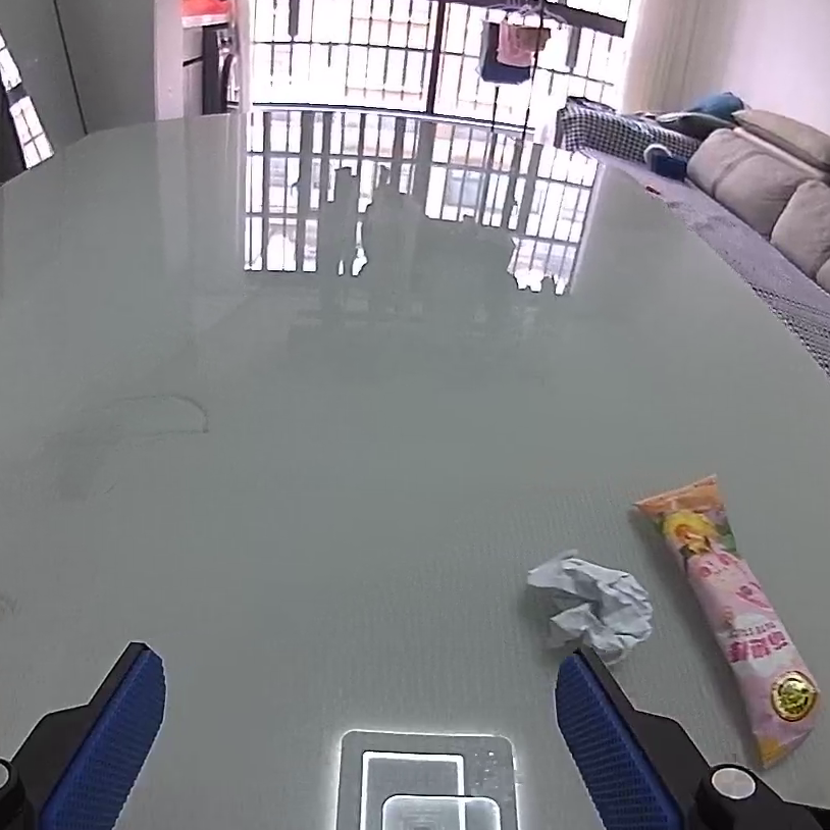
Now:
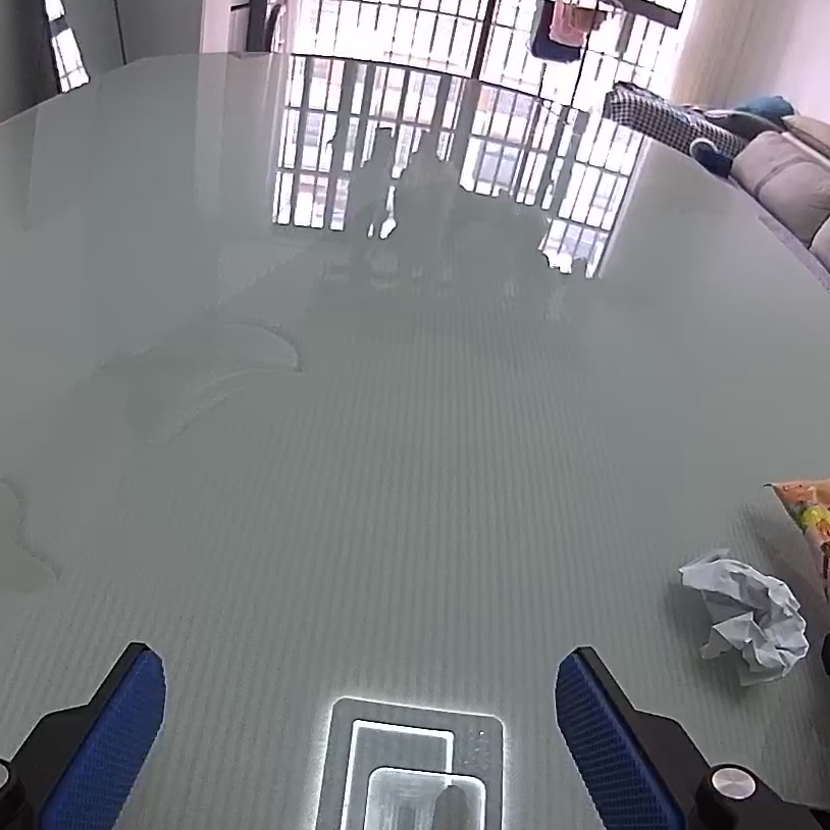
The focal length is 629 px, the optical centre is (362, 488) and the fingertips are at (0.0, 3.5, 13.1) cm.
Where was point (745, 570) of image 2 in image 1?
[582, 567]
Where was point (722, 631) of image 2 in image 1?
[560, 622]
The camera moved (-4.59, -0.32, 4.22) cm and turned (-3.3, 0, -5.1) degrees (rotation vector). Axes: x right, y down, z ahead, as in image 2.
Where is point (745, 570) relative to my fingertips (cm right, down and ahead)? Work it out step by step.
In image 1: (582, 567)
Lens distortion: too large to triangulate
Depth ≈ 17.0 cm
Right of the camera ≈ 12.1 cm
Down from the camera ≈ 2.6 cm
Offset = (right, down, depth) - fingertips = (12.1, 2.6, 17.0) - (0.0, 3.5, 13.1) = (12.1, -0.9, 3.9) cm
Between the fingers? no
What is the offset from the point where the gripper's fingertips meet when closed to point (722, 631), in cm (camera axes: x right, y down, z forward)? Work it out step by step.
In image 1: (560, 622)
Lens distortion: too large to triangulate
Depth ≈ 16.4 cm
Right of the camera ≈ 10.9 cm
Down from the camera ≈ 4.3 cm
Offset = (right, down, depth) - fingertips = (10.9, 4.3, 16.4) - (0.0, 3.5, 13.1) = (10.9, 0.8, 3.3) cm
Between the fingers? no
